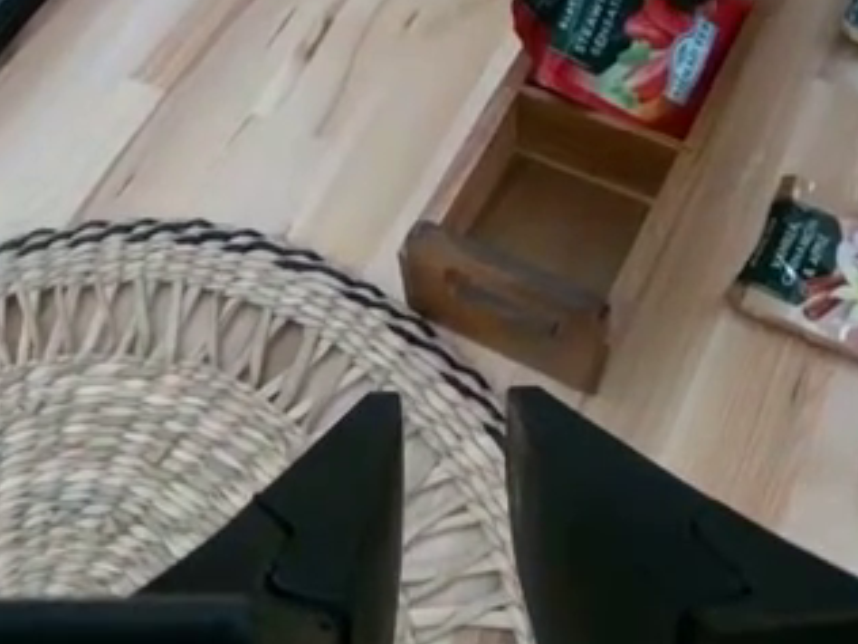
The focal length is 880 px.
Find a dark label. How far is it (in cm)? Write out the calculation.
Pixel: (791, 259)
Edge pixels: (761, 238), (833, 268)
Apparent span = √((833 − 761)² + (268 − 238)²) = 78 px
Real span ≈ 2.8 cm
Depth = focal length × real span ÷ apparent span = 880 × 2.8 ÷ 78 = 31.6 cm
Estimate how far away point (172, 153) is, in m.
0.40
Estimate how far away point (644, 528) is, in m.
0.07
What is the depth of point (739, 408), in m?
0.32
